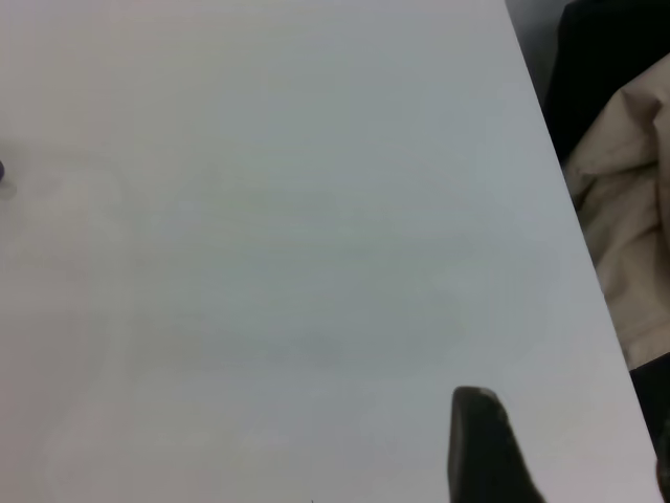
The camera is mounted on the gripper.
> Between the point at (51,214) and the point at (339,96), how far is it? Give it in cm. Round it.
About 25 cm.
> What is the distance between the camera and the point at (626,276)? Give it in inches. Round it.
27 in from the camera.
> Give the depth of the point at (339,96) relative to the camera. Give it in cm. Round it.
I'd estimate 56 cm.
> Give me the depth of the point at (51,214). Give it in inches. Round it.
Maybe 19 in.
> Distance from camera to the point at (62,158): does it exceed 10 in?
Yes.
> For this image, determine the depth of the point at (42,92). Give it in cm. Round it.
53 cm.
